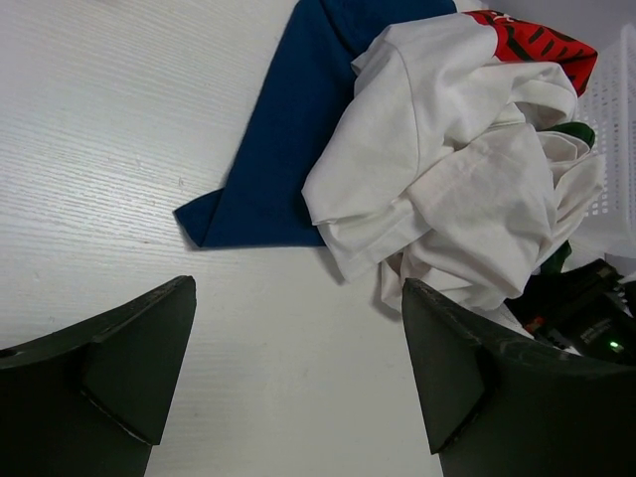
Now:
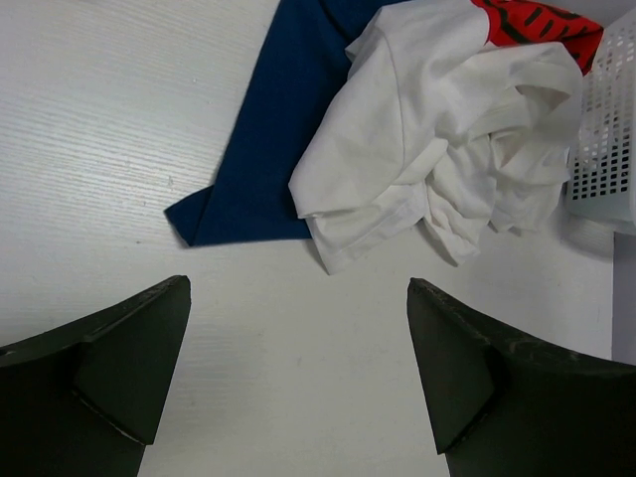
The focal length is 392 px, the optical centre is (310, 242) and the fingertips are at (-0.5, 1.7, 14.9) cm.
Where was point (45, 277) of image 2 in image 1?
[49, 274]
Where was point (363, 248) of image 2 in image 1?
[381, 251]
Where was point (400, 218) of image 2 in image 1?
[415, 223]
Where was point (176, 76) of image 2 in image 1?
[189, 79]
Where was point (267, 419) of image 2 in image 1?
[270, 434]
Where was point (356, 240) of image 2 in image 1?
[373, 242]
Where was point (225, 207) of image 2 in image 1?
[236, 209]
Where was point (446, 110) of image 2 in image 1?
[459, 118]
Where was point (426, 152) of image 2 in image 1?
[437, 160]
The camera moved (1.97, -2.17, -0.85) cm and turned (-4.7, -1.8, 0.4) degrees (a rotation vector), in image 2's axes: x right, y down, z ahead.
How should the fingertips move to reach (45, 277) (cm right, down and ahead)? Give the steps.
Same point in image 1: (49, 274)
Lens distortion: small
With the camera's turn undone = (49, 274) rotated by (4.7, 1.8, -0.4) degrees = (67, 243)
Shift in y = 243 - 277 = -34 px
Pixels from centre = 243 - 242 = 1 px
Depth = (focal length * move down - pixels from centre * move ahead) / shift = (392 * (-2.17) - 1 * (-0.85)) / (-34) = (-850.64 - (-0.85)) / (-34) = -849.79 / (-34) = 25.0 cm
Right of the camera ≈ -17.2 cm
Down from the camera ≈ 2.3 cm
From the fingertips = (right, down, depth) - fingertips = (-17.2, 2.3, 25.0) - (-0.5, 1.7, 14.9) = (-16.7, 0.6, 10.1) cm
Between the fingers? no
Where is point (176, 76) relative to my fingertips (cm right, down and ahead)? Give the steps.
Same point in image 1: (189, 79)
Lens distortion: small
With the camera's turn undone = (189, 79) rotated by (4.7, 1.8, -0.4) degrees = (197, 42)
Shift in y = 42 - 76 = -34 px
Pixels from centre = 42 - 242 = -200 px
Depth = (focal length * move down - pixels from centre * move ahead) / shift = (392 * (-2.17) - (-200) * (-0.85)) / (-34) = (-850.64 - 170) / (-34) = -1020.64 / (-34) = 30.0 cm
Right of the camera ≈ -10.4 cm
Down from the camera ≈ -12.9 cm
From the fingertips = (right, down, depth) - fingertips = (-10.4, -12.9, 30.0) - (-0.5, 1.7, 14.9) = (-9.9, -14.6, 15.1) cm
Between the fingers? no
